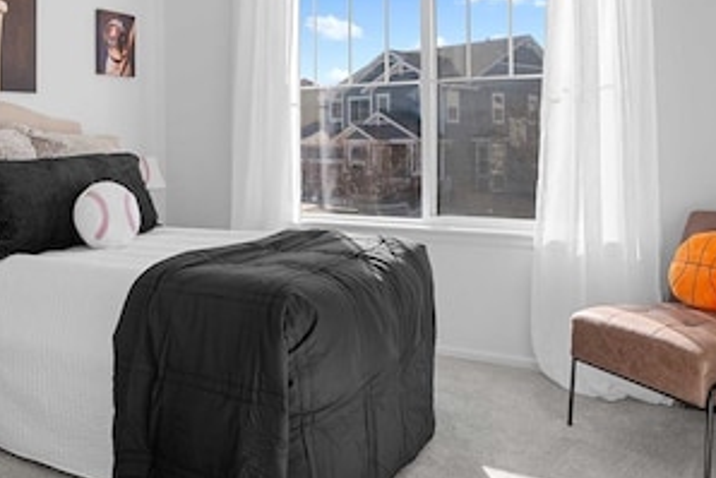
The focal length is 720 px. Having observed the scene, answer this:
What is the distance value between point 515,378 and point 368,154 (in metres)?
1.42

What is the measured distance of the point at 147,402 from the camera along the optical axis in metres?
2.20

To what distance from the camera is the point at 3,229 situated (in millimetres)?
2766

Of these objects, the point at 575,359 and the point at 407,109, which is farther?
the point at 407,109

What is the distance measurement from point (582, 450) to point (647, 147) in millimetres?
1330

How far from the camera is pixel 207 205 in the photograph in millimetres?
4500

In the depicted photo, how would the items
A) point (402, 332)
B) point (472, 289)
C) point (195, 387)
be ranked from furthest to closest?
point (472, 289), point (402, 332), point (195, 387)

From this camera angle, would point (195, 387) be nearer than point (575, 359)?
Yes

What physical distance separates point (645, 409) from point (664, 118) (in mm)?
1263

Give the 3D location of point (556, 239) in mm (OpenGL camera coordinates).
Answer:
(920, 19, -3498)

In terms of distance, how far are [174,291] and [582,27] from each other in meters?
2.26

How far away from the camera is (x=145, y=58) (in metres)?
4.43

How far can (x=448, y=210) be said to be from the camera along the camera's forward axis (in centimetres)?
399

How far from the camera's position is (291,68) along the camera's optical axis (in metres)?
4.06

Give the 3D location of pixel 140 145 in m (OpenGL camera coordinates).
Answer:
(-1.40, 0.61, -4.48)

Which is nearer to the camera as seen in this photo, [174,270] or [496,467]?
[174,270]

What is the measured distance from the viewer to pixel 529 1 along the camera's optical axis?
12.0ft

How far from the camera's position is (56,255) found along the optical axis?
8.82ft

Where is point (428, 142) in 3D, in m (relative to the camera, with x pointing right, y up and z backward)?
(0.38, 0.54, -3.95)

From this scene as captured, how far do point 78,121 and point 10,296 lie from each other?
1656 millimetres

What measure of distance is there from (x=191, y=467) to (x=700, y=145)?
2.54 meters

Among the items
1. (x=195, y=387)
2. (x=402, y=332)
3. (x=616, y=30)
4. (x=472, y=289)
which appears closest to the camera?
(x=195, y=387)

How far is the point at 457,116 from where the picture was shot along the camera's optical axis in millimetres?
3880
